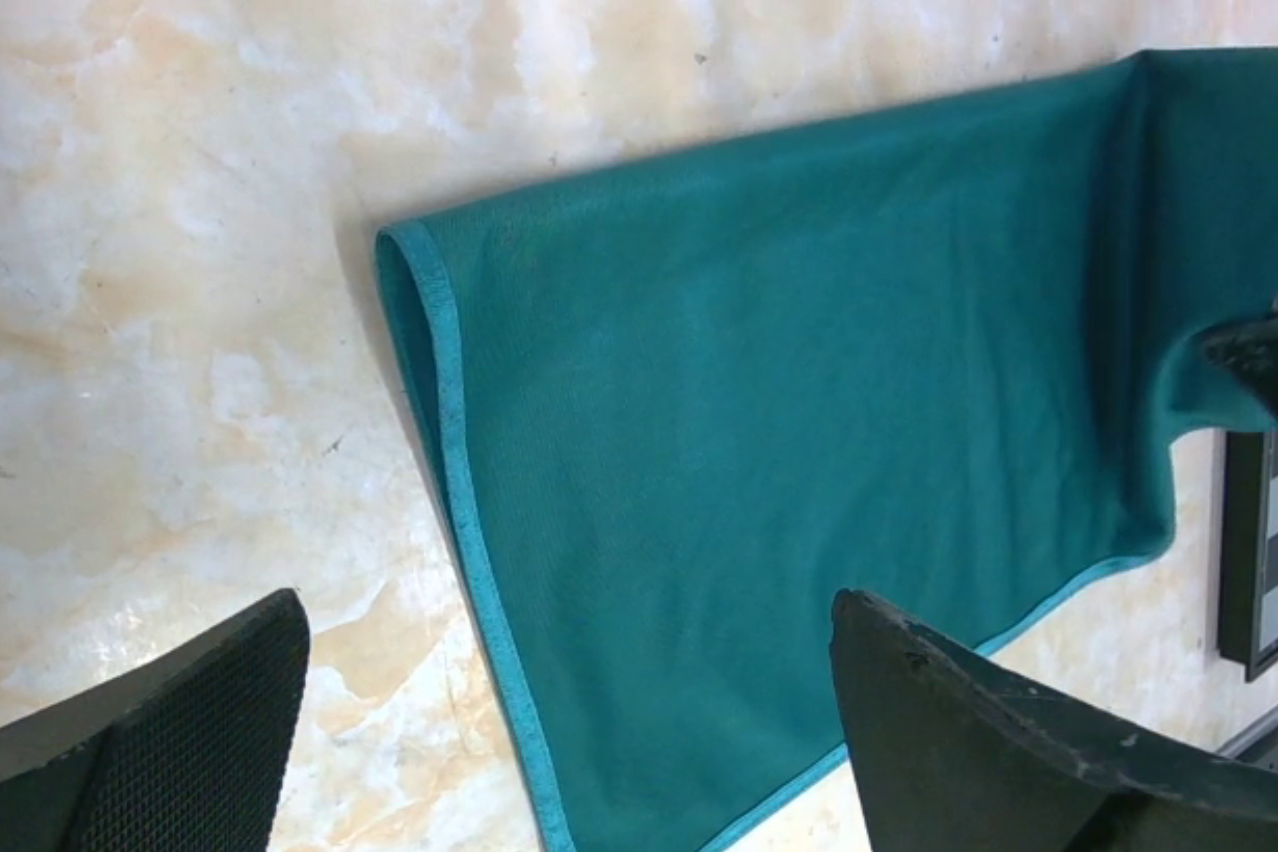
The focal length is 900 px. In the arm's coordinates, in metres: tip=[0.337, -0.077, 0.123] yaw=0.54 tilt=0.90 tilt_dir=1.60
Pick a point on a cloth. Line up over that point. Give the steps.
Cloth: pixel (803, 364)
Spot straight below the gripper: (359, 531)
Error right in the image ≈ 0.163 m
Error up in the image ≈ 0.047 m
Image right, in the arm's axes = (cos(yaw), sin(yaw)) = (cos(0.54), sin(0.54)) = (0.858, 0.514)
Image up, in the arm's axes = (-sin(yaw), cos(yaw)) = (-0.514, 0.858)
Move = error right · image right + error up · image up = 0.163 · (0.858, 0.514) + 0.047 · (-0.514, 0.858) = (0.116, 0.124) m
Target = tip + move = (0.337, -0.077) + (0.116, 0.124) = (0.453, 0.047) m
Distance to move = √(0.116² + 0.124²) = 0.170 m
Already lined up (within 0.02 m)? 0.170 ≥ 0.02, so no
